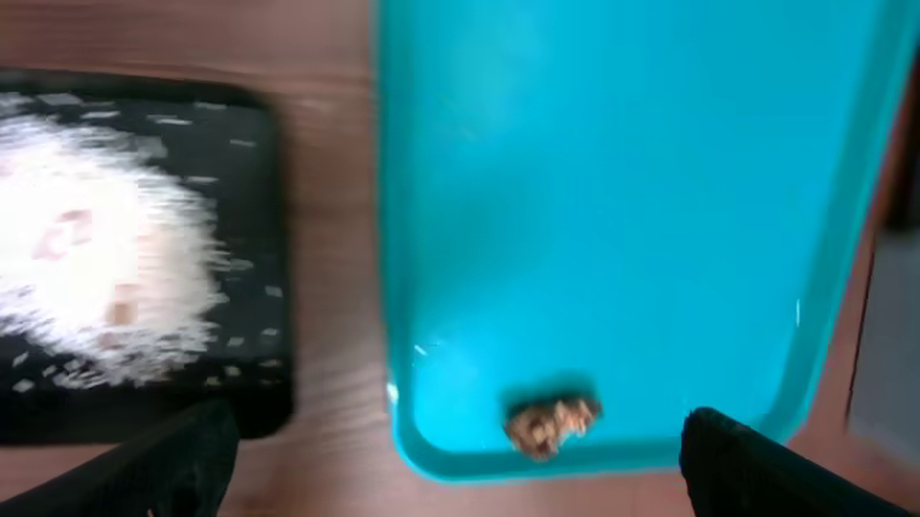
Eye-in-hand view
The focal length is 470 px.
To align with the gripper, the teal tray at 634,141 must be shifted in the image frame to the left.
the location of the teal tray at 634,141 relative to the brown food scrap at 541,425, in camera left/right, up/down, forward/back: 51 mm to the right, 179 mm up and 27 mm back
